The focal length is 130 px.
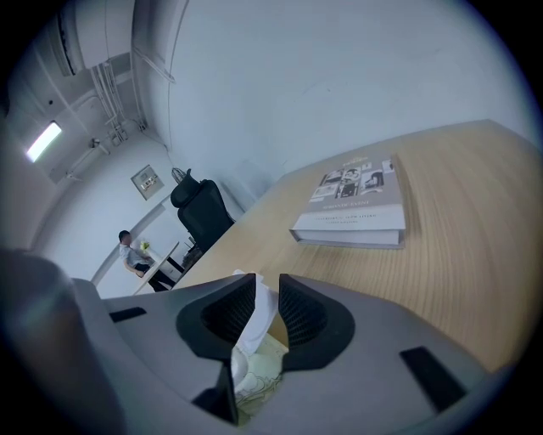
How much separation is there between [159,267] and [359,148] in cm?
201.2

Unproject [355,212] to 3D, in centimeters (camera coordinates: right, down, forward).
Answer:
(12.2, 0.0, 16.1)

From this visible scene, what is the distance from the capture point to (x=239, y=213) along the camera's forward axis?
1819mm

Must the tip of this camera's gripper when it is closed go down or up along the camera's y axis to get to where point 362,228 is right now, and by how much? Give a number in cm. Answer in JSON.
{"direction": "up", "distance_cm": 3.3}

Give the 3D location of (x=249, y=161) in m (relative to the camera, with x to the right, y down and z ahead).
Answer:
(-0.156, -0.391, 0.921)

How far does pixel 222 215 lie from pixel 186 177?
0.361 m

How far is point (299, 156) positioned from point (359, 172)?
473 millimetres

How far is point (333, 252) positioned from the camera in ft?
0.572

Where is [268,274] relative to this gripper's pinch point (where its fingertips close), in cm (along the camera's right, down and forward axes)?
(0.5, 5.9, 11.2)

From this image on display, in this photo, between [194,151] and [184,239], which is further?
[184,239]

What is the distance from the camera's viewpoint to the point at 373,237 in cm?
13.3

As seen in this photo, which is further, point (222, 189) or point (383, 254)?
point (222, 189)

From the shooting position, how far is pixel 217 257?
1.306 feet

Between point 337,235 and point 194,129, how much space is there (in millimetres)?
1487

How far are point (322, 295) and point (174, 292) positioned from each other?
8.5 cm

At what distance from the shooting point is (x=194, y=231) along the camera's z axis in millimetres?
942

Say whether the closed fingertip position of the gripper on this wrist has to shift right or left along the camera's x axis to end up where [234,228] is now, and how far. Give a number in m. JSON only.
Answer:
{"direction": "left", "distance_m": 0.144}

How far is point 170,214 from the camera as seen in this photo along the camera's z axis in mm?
2226

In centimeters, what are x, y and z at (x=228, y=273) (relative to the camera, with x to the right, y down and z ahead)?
(-10.2, 14.9, 29.2)

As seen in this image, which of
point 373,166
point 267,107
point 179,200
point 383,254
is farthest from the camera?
point 179,200

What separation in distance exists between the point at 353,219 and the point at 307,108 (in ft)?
1.763

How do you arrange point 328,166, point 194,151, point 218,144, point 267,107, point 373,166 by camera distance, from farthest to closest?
point 194,151 → point 218,144 → point 267,107 → point 328,166 → point 373,166

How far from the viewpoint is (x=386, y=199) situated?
13.9 cm

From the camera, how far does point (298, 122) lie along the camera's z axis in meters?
0.518

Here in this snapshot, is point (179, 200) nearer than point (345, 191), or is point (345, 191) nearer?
point (345, 191)

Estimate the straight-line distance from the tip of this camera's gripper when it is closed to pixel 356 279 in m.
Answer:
0.114

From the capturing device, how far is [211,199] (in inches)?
30.50
